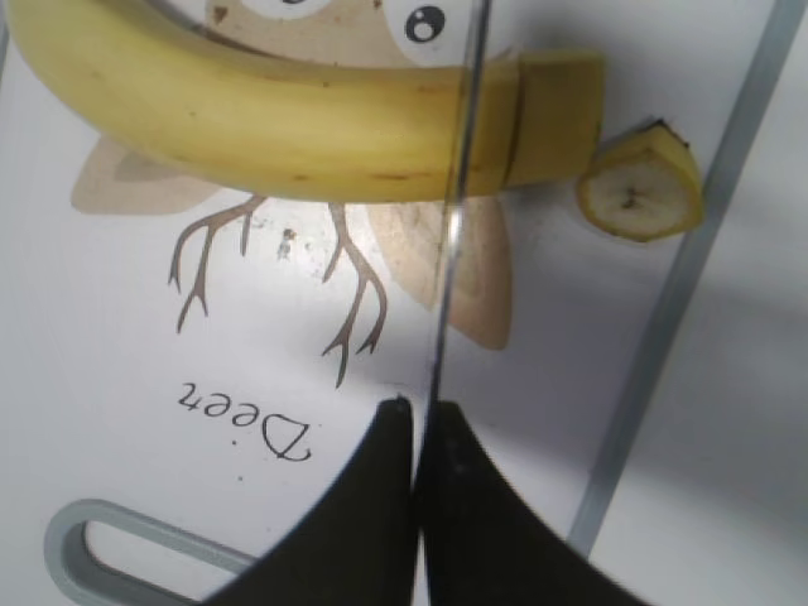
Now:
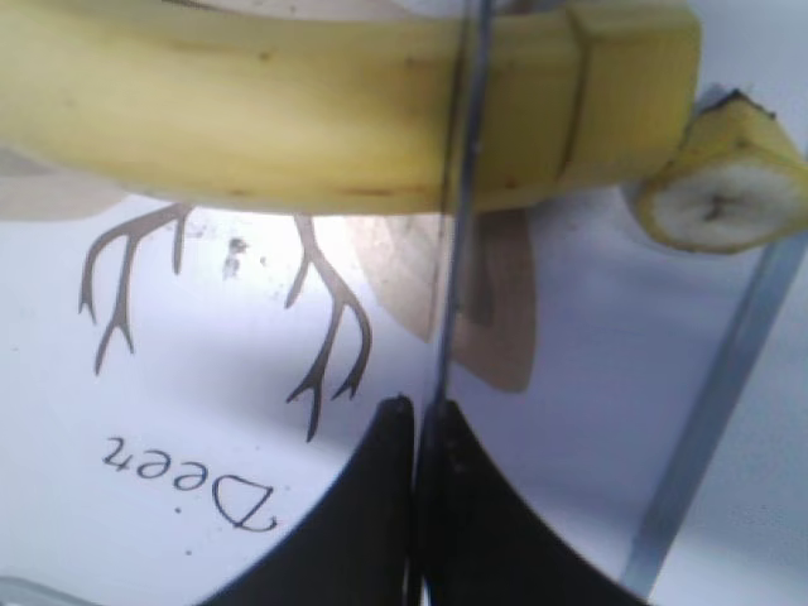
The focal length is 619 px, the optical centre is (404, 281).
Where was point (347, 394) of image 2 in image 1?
[368, 350]
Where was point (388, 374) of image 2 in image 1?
[399, 334]
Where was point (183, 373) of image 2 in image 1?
[244, 332]
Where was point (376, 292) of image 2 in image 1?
[391, 270]
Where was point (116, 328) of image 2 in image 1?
[195, 297]
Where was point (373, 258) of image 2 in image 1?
[389, 244]
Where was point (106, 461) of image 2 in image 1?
[181, 402]
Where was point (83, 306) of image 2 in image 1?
[172, 279]
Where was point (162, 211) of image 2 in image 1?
[234, 208]
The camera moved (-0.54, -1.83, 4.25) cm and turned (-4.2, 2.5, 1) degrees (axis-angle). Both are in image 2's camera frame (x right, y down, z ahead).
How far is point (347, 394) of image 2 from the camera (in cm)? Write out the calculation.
Match in image 1: (368, 350)
Lens distortion: small
Corrected for the turn = (368, 350) rotated by (4.2, -2.5, -1) degrees = (342, 305)
Parallax in y = 305 − 394 = -89 px
Pixels from centre = 305 − 281 = 24 px
Depth = (focal length × move down − pixels from centre × move ahead) ÷ parallax = (619 × (-1.83) − 24 × 4.25) ÷ (-89) = (-1132.77 − 102) ÷ (-89) = -1234.77 ÷ (-89) = 13.9 cm
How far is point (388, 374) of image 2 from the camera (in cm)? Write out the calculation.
Match in image 1: (399, 334)
Lens distortion: small
Corrected for the turn = (399, 334) rotated by (4.2, -2.5, -1) degrees = (373, 289)
Parallax in y = 289 − 374 = -85 px
Pixels from centre = 289 − 281 = 8 px
Depth = (focal length × move down − pixels from centre × move ahead) ÷ parallax = (619 × (-1.83) − 8 × 4.25) ÷ (-85) = (-1132.77 − 34) ÷ (-85) = -1166.77 ÷ (-85) = 13.7 cm
